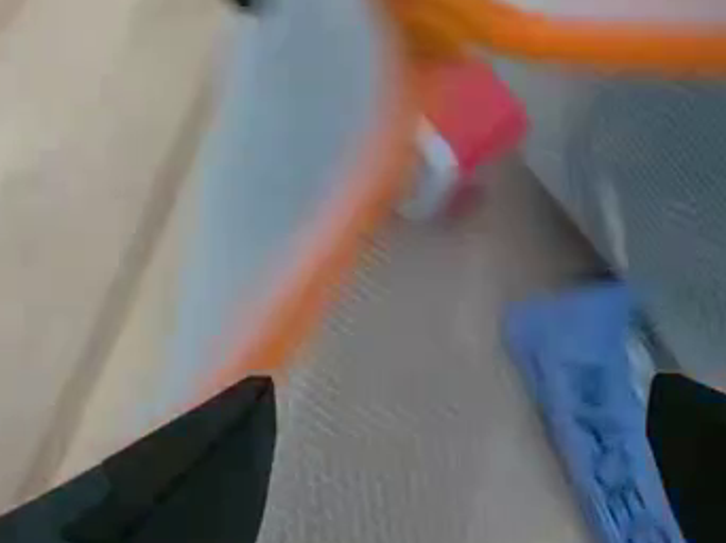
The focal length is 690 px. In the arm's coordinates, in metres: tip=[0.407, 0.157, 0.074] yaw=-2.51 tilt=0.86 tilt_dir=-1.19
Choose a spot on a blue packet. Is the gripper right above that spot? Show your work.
Blue packet: at (603, 448)
Where the gripper would land: (347, 484)
Gap right in the picture ≈ 0.074 m
Gap up in the picture ≈ 0.014 m
Picture right, in the arm's axes = (cos(yaw), sin(yaw)) = (cos(-2.51), sin(-2.51)) = (-0.807, -0.590)
Picture up, in the arm's axes = (-sin(yaw), cos(yaw)) = (0.590, -0.807)
Move = gap right × picture right + gap up × picture up = 0.074 × (-0.807, -0.590) + 0.014 × (0.590, -0.807) = (-0.051, -0.055) m
Target = tip + move = (0.407, 0.157) + (-0.051, -0.055) = (0.356, 0.102) m
Length of the move = √((-0.051)² + (-0.055)²) = 0.075 m
Lined up (within 0.02 m)? 0.075 ≥ 0.02, so no
